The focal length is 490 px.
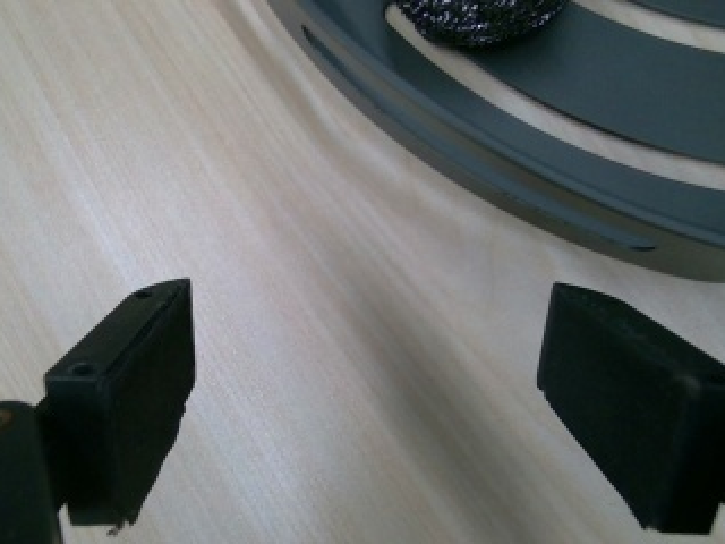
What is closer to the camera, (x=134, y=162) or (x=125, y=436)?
(x=125, y=436)

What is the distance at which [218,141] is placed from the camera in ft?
0.543

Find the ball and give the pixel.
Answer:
(479, 17)

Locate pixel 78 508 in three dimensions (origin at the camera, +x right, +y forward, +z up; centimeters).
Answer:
(-4.0, 6.5, -3.3)

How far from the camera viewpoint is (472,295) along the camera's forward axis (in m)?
0.156

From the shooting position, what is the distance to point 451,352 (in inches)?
6.11

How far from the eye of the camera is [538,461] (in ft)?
0.495

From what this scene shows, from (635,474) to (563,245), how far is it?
0.092 meters

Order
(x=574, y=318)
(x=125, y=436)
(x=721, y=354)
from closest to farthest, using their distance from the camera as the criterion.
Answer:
(x=125, y=436), (x=574, y=318), (x=721, y=354)

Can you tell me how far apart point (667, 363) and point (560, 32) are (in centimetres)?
12.7

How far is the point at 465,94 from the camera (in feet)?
0.525

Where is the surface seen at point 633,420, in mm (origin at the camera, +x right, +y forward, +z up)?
(39, 74, -21)

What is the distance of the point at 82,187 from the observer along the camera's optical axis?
168 millimetres

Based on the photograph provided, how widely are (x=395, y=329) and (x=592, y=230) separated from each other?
0.062 meters

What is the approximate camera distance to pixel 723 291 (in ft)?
0.496

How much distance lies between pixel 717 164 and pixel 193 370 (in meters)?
0.158

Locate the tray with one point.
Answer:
(567, 171)

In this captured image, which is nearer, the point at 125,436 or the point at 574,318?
the point at 125,436

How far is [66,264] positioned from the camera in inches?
6.55
